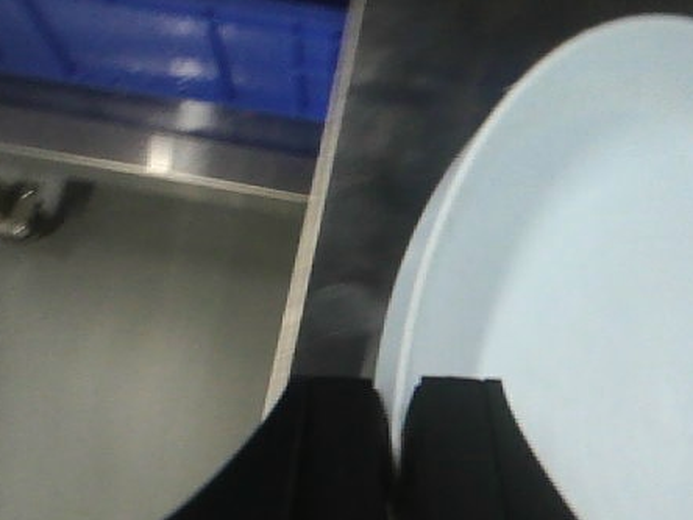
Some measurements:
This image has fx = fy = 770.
The camera sees pixel (464, 53) at a depth of 10.3 in.
The range from the camera to pixel (86, 319) is 42.7 in.
The distance from the camera to pixel (380, 275) comes out to 9.6 in.
The distance between the lens and pixel (177, 136) is 27.5 in.
In camera coordinates, pixel (71, 99) has a depth of 27.7 in.
Between pixel (380, 275) and pixel (177, 136), the distance is 19.5 in.
The image puts pixel (124, 444) at a depth of 41.0 in.
